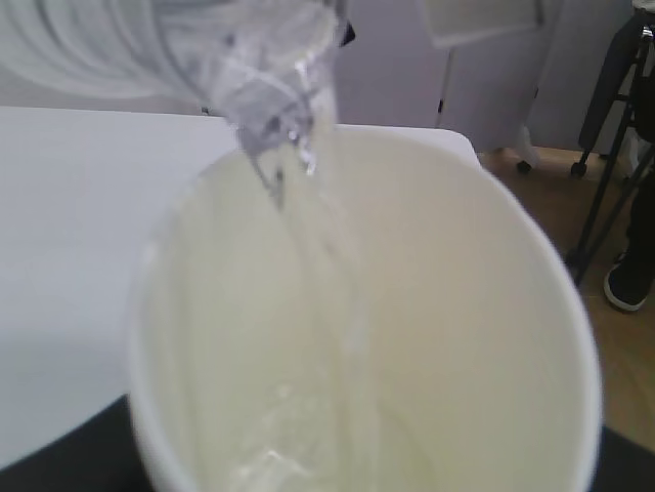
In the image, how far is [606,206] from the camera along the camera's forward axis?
68.40 inches

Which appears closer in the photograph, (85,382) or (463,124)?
(85,382)

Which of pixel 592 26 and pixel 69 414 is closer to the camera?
pixel 69 414

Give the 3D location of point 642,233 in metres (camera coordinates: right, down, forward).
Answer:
(0.836, 0.010, 1.351)

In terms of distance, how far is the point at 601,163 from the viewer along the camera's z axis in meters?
2.021

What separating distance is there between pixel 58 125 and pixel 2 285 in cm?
24.2

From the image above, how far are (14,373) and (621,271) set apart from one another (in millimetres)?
1526

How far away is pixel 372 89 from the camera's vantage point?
1611 millimetres

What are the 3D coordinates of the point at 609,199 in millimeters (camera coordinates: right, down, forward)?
(983, -104, 1772)

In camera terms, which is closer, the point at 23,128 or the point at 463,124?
the point at 23,128

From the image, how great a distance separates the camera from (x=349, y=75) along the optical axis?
61.66 inches

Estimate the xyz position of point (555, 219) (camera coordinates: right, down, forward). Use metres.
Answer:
(0.761, -0.031, 1.694)

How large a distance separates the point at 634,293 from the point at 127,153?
140.4cm

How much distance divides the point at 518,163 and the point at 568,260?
59.0 cm

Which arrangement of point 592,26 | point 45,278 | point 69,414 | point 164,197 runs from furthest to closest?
point 592,26 → point 164,197 → point 45,278 → point 69,414

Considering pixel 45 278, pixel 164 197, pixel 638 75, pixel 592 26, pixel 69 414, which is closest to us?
pixel 69 414

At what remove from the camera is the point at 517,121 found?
6.022 feet

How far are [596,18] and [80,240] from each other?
1.765m

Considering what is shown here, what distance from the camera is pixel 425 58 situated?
1.581m

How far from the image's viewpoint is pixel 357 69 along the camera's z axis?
1.559 m

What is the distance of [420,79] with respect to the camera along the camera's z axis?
1625 millimetres

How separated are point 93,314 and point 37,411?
7.1 cm

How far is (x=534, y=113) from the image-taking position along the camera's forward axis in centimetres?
182.7
